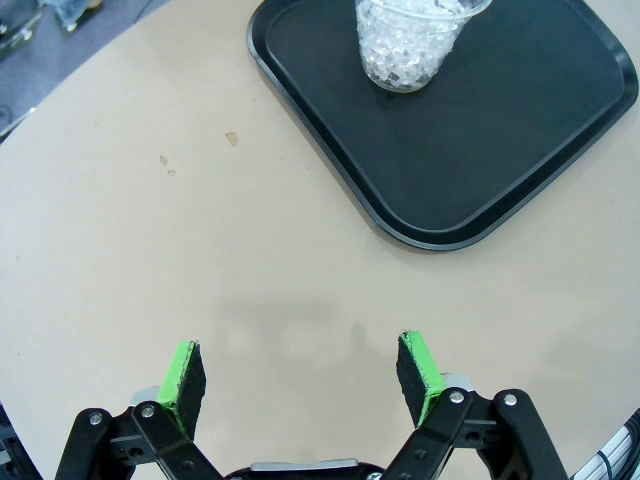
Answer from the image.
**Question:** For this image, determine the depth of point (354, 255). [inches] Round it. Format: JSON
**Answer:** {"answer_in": 10}

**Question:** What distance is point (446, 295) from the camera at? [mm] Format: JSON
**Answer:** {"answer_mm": 240}

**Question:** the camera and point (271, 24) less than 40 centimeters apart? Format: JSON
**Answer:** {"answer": true}

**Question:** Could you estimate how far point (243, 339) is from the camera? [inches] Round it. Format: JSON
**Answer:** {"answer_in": 10}

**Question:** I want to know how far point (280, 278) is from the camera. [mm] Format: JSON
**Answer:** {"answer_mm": 250}

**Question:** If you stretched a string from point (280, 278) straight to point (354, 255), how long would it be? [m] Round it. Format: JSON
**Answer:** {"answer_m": 0.05}

